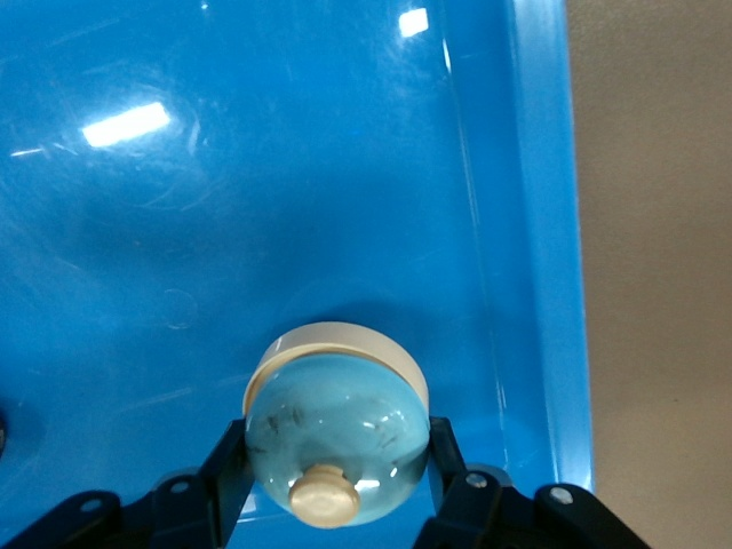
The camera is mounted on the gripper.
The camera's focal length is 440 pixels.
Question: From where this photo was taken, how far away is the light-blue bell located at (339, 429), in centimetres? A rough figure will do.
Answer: Maybe 12cm.

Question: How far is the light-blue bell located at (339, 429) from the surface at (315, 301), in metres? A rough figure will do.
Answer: Best guess: 0.05m.

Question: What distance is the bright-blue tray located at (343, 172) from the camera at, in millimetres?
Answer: Roughly 147mm.

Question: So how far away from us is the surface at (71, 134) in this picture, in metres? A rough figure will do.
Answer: I'd estimate 0.14m.

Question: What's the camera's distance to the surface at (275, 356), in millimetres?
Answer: 143mm, roughly.

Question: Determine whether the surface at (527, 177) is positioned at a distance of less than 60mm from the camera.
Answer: no

